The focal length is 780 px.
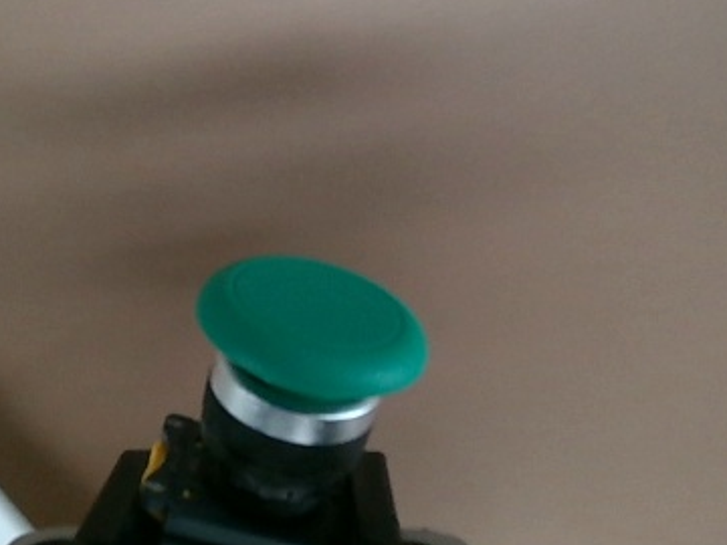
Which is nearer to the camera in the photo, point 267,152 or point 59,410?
point 267,152

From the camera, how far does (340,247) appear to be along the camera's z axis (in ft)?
1.279

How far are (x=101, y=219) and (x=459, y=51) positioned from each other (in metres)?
0.191

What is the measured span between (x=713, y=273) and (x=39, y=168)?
1.111 ft

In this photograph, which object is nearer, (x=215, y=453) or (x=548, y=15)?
(x=215, y=453)

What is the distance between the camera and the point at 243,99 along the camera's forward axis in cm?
36.1

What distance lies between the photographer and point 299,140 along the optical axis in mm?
369

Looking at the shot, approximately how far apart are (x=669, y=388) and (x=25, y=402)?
13.50 inches

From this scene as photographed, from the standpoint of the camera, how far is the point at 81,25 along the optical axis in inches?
13.56

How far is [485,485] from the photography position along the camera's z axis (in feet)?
1.459

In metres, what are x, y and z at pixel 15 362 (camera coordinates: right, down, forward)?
(-0.185, 0.048, 0.405)

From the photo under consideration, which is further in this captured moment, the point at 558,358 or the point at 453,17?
the point at 558,358

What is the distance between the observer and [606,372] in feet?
1.385

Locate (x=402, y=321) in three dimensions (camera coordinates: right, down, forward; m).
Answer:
(0.006, 0.008, 0.136)

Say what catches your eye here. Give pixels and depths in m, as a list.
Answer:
- green button [312, 334]: 0.127 m

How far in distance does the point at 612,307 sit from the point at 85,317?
0.886 ft

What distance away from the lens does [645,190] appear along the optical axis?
386 millimetres

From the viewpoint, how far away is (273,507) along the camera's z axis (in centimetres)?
13.4
